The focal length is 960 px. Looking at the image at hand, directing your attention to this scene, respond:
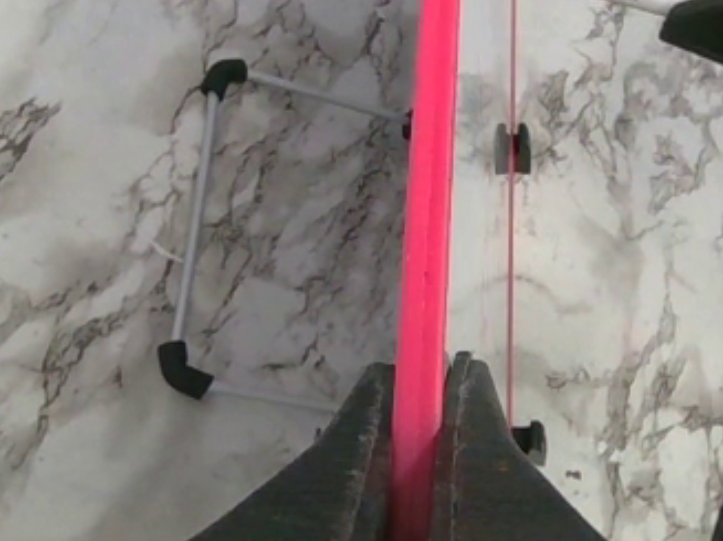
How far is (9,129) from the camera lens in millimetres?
380

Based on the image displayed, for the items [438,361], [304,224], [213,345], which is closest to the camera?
[438,361]

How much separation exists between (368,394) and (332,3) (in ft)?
1.314

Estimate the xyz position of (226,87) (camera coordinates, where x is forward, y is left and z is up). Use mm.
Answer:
(434, 59, 82)

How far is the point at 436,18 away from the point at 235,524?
0.271ft

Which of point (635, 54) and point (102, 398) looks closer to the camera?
point (102, 398)

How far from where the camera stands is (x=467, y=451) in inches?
4.01

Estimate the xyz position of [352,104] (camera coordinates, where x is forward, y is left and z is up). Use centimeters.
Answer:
(46.8, 0.3, 8.0)

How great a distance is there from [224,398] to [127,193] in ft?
0.299

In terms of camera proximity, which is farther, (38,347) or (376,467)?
(38,347)

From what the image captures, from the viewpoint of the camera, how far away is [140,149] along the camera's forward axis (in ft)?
1.330

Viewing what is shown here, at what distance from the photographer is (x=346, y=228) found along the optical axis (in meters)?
0.443

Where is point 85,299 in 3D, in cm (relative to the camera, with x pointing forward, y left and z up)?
(37.1, 10.2, -1.1)

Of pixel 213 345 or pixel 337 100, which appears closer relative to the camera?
pixel 213 345

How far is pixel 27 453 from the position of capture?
340 millimetres

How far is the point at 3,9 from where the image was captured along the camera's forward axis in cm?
39.8

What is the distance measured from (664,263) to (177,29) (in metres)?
0.302

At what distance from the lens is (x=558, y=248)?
20.07 inches

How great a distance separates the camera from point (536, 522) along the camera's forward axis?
0.273 ft

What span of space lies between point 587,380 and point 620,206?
0.121 m

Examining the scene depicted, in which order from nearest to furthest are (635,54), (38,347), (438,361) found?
(438,361)
(38,347)
(635,54)

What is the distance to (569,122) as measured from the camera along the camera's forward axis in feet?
1.825

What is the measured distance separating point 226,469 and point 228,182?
123 millimetres
